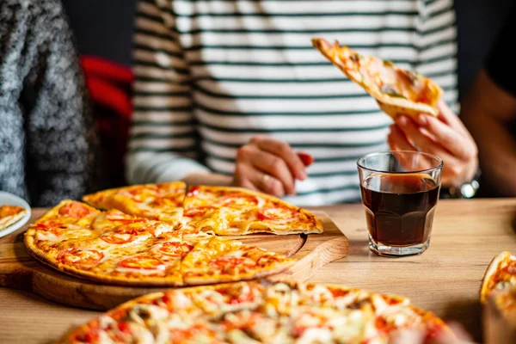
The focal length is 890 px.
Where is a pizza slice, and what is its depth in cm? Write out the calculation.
Pixel: (107, 245)
Opposite edges: (27, 231), (180, 261)
Apparent span = √((180 - 27)² + (261 - 231)²) = 156 px
Real span ≈ 14.5 cm
Distance from the camera = focal length · real span / apparent span = 890 · 14.5 / 156 = 82.7 cm
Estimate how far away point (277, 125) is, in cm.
118.4
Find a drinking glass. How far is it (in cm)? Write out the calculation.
Pixel: (399, 199)
Opposite edges: (398, 255), (401, 151)
Apparent span = √((401 - 398)² + (255 - 151)²) = 104 px
Real span ≈ 9.7 cm
Distance from the camera = focal length · real span / apparent span = 890 · 9.7 / 104 = 83.0 cm
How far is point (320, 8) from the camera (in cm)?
117.3
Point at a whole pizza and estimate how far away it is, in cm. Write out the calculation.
Pixel: (167, 234)
Opposite edges: (25, 239), (322, 229)
Apparent span = √((322 - 25)² + (239 - 229)²) = 297 px
Real span ≈ 28.7 cm
Distance from the camera = focal length · real span / apparent span = 890 · 28.7 / 297 = 86.0 cm
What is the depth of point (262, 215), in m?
0.898
